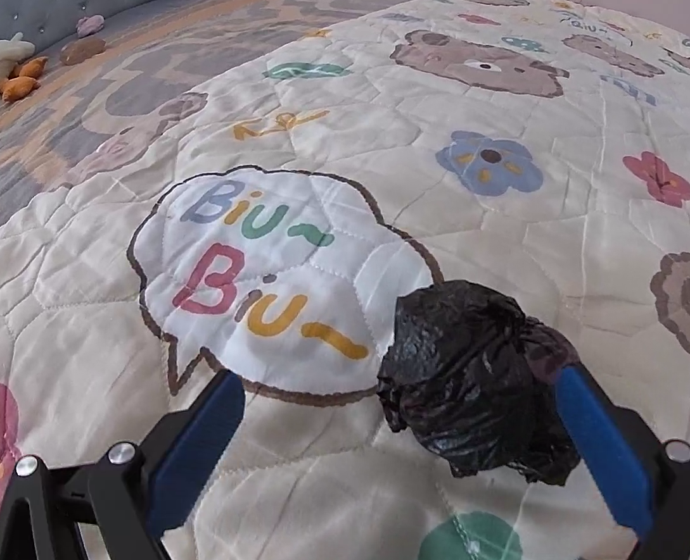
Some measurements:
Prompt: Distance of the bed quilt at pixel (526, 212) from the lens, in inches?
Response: 8.7 in.

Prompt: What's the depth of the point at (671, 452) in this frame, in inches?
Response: The camera is 2.1 in from the point at (671, 452).

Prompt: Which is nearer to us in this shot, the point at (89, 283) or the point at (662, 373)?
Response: The point at (662, 373) is in front.

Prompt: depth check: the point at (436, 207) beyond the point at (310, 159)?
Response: No.

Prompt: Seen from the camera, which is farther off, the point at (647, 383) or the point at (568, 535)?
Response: The point at (647, 383) sits farther back.

